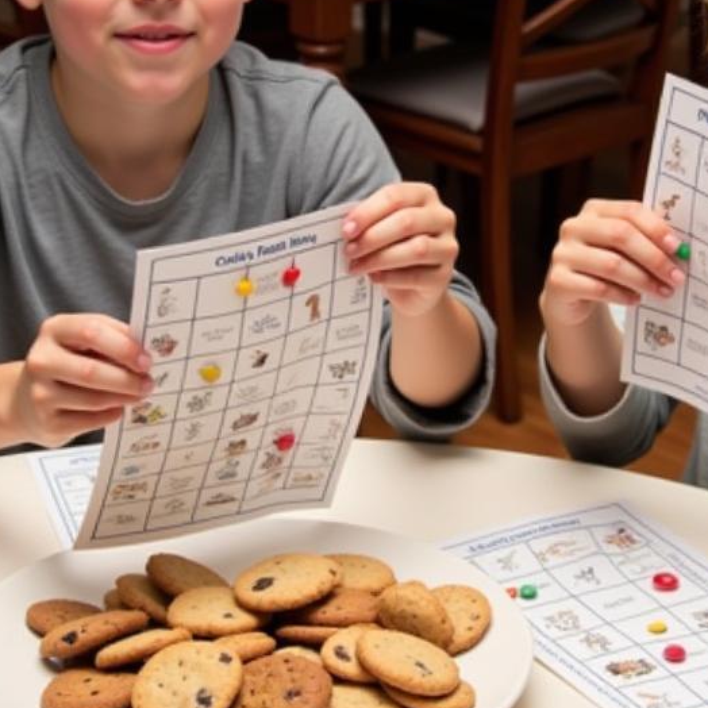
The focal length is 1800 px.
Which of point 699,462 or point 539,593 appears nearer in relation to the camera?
point 539,593

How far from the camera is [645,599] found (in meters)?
1.25

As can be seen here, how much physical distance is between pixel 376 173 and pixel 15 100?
0.34 metres

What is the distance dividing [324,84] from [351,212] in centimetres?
55

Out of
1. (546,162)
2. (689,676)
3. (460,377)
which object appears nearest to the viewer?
(689,676)

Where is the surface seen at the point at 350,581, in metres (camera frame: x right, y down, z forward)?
(0.00, 0.15, 1.16)

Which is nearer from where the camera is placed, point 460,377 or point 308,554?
point 308,554

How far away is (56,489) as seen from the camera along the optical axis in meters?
1.37

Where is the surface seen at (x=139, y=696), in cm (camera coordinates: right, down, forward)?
(-12, 19, 101)

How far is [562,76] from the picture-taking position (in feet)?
10.3

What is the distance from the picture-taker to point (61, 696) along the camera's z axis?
1037mm

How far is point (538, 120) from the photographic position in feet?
10.4

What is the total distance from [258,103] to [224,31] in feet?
0.53

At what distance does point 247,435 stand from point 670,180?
35 centimetres

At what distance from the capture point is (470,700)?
3.47 feet

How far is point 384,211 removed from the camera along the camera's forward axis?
4.04 ft

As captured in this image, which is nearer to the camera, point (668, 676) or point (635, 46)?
point (668, 676)

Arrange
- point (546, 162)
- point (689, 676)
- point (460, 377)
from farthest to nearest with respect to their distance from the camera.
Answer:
point (546, 162), point (460, 377), point (689, 676)

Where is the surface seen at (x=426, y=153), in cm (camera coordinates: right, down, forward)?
(13, -35, 317)

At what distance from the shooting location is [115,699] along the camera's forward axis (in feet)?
3.36

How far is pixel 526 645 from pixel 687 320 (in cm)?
31

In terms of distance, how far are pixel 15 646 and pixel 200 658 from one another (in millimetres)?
139

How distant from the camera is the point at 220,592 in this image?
1.13 metres
